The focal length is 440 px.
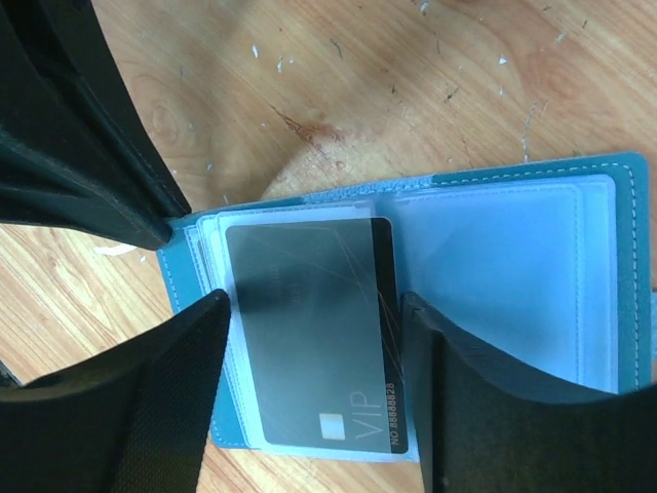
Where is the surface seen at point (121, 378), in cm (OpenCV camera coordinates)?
(-3.6, 2.3, 7.7)

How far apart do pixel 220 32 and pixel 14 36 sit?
0.092m

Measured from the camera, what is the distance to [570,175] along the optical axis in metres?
0.128

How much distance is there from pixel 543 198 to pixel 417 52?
0.060 m

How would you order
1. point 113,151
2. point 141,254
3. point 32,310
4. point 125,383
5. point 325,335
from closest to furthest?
point 125,383 < point 113,151 < point 325,335 < point 141,254 < point 32,310

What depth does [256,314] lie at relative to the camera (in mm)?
152

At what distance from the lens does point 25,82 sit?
0.082 m

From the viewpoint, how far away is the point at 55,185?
11.6cm

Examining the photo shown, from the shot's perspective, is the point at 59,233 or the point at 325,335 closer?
the point at 325,335

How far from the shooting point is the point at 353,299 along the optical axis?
14.2cm

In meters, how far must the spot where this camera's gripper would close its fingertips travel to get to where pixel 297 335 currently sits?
0.013

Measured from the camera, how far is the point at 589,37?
123 mm

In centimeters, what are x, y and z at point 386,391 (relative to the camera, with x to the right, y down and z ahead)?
(1.9, 4.8, 14.7)

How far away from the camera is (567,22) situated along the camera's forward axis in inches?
4.87

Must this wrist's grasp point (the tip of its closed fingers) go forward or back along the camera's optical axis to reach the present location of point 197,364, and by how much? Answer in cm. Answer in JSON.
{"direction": "back", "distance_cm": 6.0}

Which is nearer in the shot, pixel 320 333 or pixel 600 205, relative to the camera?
pixel 600 205

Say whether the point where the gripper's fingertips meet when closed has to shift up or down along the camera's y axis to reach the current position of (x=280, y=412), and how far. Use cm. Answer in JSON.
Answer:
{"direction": "down", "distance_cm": 4.1}

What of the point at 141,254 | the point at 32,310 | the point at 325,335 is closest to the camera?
the point at 325,335

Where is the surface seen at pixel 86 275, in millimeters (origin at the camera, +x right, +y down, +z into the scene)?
(-111, 13, 203)

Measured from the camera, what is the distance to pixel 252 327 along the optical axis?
15.3 centimetres

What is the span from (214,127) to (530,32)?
111 mm

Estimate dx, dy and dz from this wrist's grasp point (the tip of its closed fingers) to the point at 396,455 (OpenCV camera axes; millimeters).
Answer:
(28, 53, 3)

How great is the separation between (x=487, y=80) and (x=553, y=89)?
19 millimetres

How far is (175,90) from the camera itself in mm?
169

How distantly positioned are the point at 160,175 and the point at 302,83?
0.058 m

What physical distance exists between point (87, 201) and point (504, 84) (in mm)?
127
